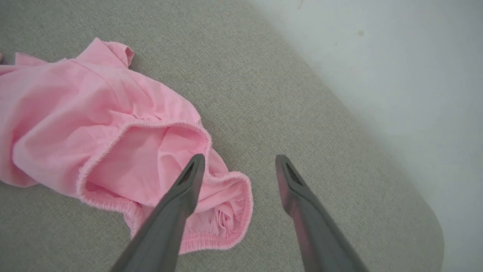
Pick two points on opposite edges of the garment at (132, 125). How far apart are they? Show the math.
True size ≈ 12.5 cm
Opposite edges: (98, 208), (152, 79)
Size in the image = √((152 − 98)² + (208 − 79)²) = 140 px
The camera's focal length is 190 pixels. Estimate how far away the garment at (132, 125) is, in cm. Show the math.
Distance from the camera = focal length × true size / size in the image = 190 × 12.5 / 140 = 17.0 cm
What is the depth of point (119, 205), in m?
0.16
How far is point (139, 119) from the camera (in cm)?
17.0
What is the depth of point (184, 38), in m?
0.25
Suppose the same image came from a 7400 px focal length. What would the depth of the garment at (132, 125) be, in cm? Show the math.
Distance from the camera = focal length × true size / size in the image = 7400 × 12.5 / 140 = 660.7 cm
